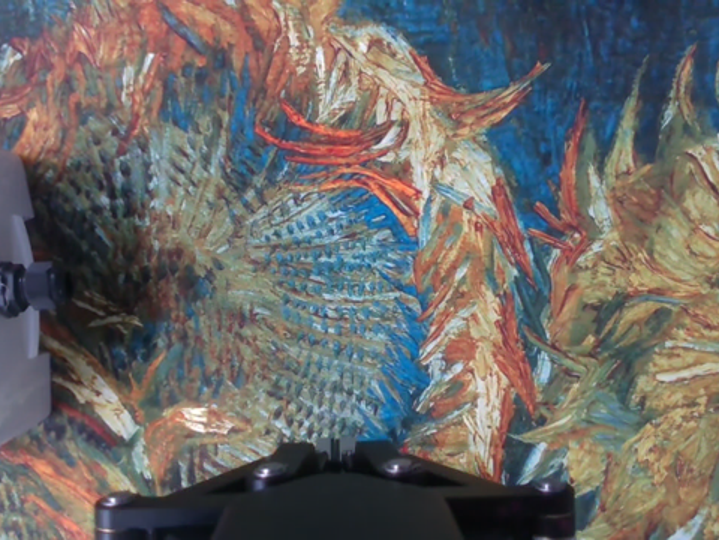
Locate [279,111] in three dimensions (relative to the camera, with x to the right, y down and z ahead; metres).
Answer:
(-0.051, -0.100, 0.428)

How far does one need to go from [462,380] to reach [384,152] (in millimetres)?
152

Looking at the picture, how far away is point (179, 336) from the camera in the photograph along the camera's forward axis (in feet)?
1.402

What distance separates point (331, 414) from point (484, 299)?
0.121 m

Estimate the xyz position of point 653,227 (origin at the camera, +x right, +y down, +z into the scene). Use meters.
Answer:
(0.185, -0.027, 0.430)

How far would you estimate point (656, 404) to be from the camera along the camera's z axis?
1.414 ft

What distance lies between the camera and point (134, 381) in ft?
1.400

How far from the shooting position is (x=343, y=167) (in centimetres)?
42.8

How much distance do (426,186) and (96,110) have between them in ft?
0.703

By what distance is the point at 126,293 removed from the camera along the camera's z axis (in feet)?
1.401

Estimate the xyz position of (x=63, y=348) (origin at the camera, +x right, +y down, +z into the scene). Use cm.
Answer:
(-18.6, 4.9, 42.5)

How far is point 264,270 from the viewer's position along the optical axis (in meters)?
0.428

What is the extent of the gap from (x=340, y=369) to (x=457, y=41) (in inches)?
8.66

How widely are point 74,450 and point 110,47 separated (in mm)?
255

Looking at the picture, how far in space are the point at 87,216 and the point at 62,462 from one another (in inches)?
6.12

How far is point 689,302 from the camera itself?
431 mm

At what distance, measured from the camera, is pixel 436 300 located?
0.428m

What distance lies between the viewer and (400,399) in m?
0.429
